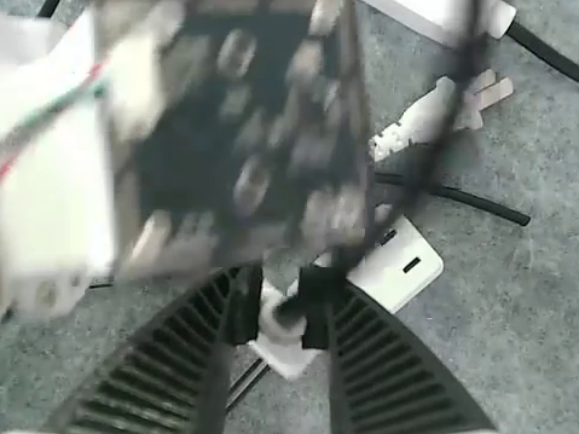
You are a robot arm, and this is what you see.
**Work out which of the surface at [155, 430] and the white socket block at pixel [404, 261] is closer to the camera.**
surface at [155, 430]

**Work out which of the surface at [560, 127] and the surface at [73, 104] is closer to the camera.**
surface at [73, 104]

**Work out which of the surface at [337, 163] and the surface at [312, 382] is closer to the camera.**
surface at [337, 163]

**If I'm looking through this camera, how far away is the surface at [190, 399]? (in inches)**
3.5

